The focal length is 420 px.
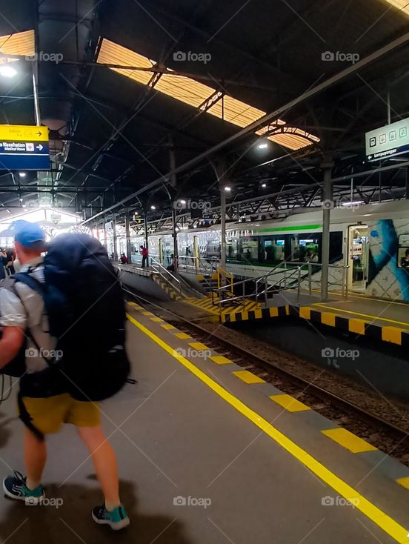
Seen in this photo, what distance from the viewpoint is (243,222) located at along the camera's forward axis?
19.1 meters

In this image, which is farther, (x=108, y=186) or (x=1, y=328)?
(x=108, y=186)

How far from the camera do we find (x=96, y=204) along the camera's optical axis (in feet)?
99.7

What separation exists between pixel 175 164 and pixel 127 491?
45.7 feet

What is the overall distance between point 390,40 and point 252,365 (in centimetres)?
600

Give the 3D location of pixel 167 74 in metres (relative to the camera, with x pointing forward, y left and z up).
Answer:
(10.70, 0.96, 4.78)

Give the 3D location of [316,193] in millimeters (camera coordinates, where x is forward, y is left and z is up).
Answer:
(24538, -6263, 4304)

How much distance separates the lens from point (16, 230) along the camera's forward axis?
240 cm

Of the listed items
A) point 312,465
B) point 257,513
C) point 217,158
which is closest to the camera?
point 257,513

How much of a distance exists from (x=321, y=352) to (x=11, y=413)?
269 inches

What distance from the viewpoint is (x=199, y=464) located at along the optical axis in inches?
118

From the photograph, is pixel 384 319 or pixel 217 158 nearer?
pixel 384 319

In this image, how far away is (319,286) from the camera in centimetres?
1507

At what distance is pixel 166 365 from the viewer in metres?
5.64

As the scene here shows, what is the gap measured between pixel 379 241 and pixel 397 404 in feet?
19.4

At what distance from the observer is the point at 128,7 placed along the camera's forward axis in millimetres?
9075

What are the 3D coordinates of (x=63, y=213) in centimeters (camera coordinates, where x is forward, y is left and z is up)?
(4554, 1557, 625)

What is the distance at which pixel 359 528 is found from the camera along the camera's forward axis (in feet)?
7.59

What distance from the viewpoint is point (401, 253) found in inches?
445

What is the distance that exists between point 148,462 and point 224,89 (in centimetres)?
905

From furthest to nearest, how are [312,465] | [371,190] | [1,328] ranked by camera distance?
[371,190] → [312,465] → [1,328]

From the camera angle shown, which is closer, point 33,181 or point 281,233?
point 281,233

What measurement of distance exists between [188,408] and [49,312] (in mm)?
2452
